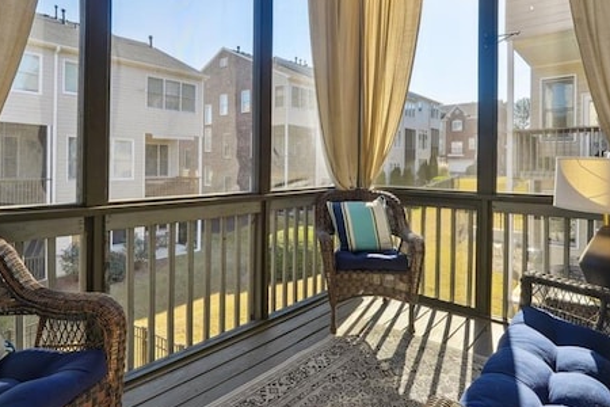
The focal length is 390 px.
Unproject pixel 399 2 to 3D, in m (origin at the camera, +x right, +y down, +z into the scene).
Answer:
(0.82, -1.77, 3.33)

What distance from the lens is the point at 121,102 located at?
201cm

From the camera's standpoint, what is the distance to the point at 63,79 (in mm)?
1799

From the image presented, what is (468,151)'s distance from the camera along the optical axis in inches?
122

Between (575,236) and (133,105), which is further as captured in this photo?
(575,236)

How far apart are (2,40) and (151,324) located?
5.21 ft

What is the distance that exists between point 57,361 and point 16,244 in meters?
0.69

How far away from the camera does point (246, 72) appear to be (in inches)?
106

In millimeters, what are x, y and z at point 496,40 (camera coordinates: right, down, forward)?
(1435, -1229, 2880)

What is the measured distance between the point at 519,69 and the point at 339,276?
198 cm

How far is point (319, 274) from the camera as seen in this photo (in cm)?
350

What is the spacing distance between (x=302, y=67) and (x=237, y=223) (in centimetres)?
142

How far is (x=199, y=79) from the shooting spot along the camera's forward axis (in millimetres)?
2344

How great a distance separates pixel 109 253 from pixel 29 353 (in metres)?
0.72

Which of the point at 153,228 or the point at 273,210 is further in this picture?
the point at 273,210

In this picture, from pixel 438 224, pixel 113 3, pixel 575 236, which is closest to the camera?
pixel 113 3

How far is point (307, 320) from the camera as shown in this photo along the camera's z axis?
9.89 feet

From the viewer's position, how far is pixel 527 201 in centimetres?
281

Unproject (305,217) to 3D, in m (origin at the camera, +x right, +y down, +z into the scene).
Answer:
(0.00, 0.11, 3.36)

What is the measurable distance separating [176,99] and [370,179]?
190cm

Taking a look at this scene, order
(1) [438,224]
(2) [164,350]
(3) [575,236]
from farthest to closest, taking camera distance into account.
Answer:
(1) [438,224], (3) [575,236], (2) [164,350]

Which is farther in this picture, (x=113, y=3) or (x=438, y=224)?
(x=438, y=224)

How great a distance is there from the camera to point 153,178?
220 centimetres
